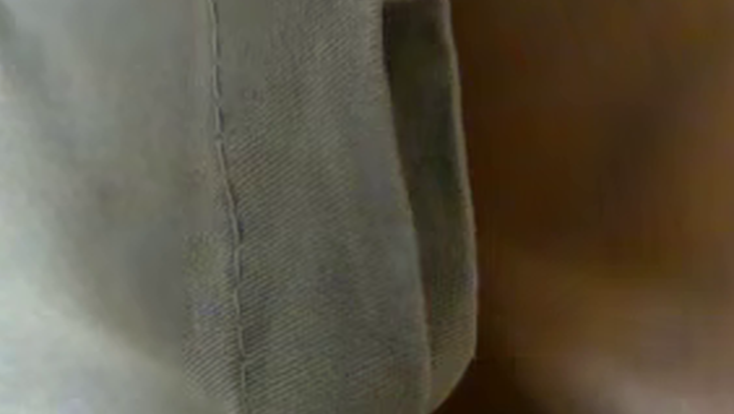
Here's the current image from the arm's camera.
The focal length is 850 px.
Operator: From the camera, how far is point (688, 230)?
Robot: 12.7 cm
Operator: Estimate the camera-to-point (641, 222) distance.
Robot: 12.8 cm
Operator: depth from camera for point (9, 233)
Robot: 14.9 cm
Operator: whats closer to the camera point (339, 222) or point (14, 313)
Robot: point (339, 222)
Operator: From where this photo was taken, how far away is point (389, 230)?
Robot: 12.4 cm
